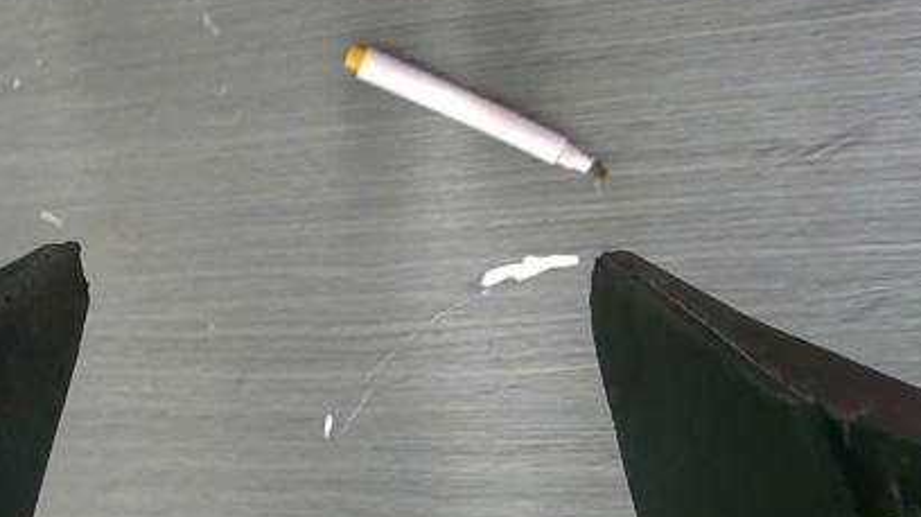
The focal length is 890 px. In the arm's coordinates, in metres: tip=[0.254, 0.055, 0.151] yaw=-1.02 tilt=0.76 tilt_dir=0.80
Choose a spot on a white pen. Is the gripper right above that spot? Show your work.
White pen: at (375, 68)
Spot straight below the gripper: (444, 152)
Offset right in the picture ~ -0.020 m
Offset up in the picture ~ 0.026 m
Picture right, in the arm's axes = (cos(yaw), sin(yaw)) = (cos(-1.02), sin(-1.02)) = (0.523, -0.852)
Picture up, in the arm's axes = (-sin(yaw), cos(yaw)) = (0.852, 0.523)
Move = offset right * picture right + offset up * picture up = -0.020 * (0.523, -0.852) + 0.026 * (0.852, 0.523) = (0.012, 0.031) m
Goal = tip + move = (0.254, 0.055) + (0.012, 0.031) = (0.266, 0.086) m
Length of the move = sqrt(0.012**2 + 0.031**2) = 0.033 m
Lined up (within 0.02 m)? 0.033 >= 0.02, so no
